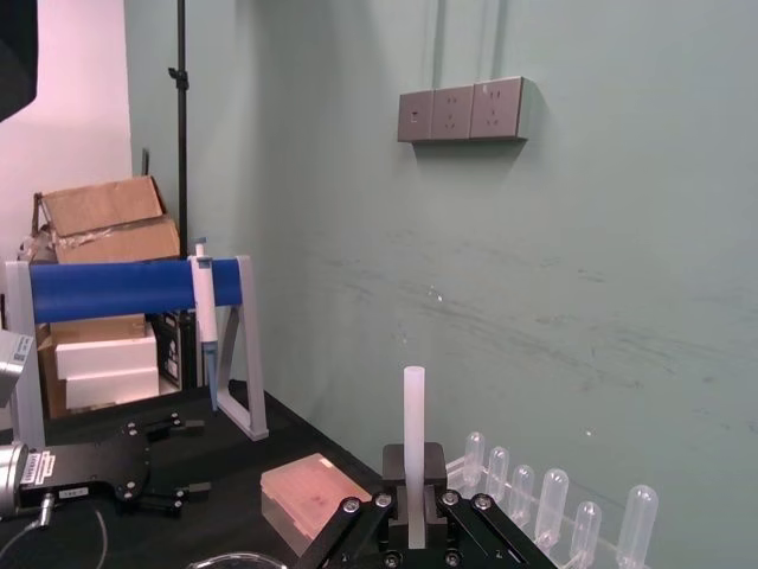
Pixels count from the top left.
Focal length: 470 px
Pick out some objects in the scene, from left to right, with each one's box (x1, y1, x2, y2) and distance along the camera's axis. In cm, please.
1. brown cardboard box: [41, 177, 179, 264]; 167.8 cm
2. brown cardboard box: [50, 314, 146, 345]; 171.6 cm
3. white box: [56, 326, 158, 379]; 164.3 cm
4. white box: [66, 365, 160, 409]; 168.1 cm
5. black metal pole: [168, 0, 188, 258]; 103.9 cm
6. grey wall socket: [398, 90, 433, 142]; 85.3 cm
7. grey wall socket: [431, 85, 474, 140]; 78.6 cm
8. clear plastic test tube: [463, 431, 486, 487]; 35.3 cm
9. grey wall socket: [470, 77, 525, 139]; 71.8 cm
10. clear plastic test tube: [486, 447, 509, 503]; 32.8 cm
11. clear plastic test tube: [507, 465, 535, 528]; 30.8 cm
12. clear plastic test tube: [534, 468, 570, 552]; 29.4 cm
13. clear plastic test tube: [570, 501, 602, 569]; 27.2 cm
14. clear plastic test tube: [616, 485, 659, 569]; 25.8 cm

